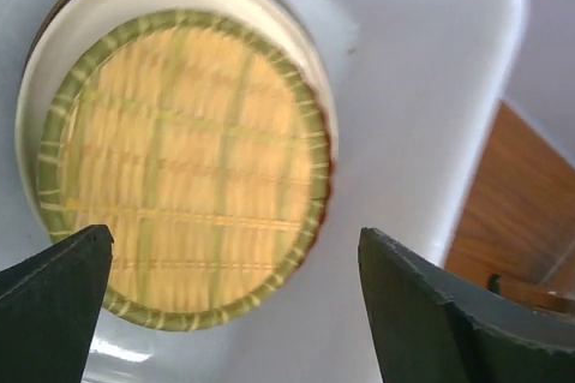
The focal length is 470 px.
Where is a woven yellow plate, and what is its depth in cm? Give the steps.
Position in the image: (186, 139)
Edges: (92, 47), (278, 287)
Size in pixels = √((278 − 92)² + (287 − 47)²) = 304 px
True size ≈ 17.5 cm
Depth = focal length × true size / size in pixels = 470 × 17.5 / 304 = 27.1 cm
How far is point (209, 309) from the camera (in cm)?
26.8
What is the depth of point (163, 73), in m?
0.26
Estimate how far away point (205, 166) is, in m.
0.28
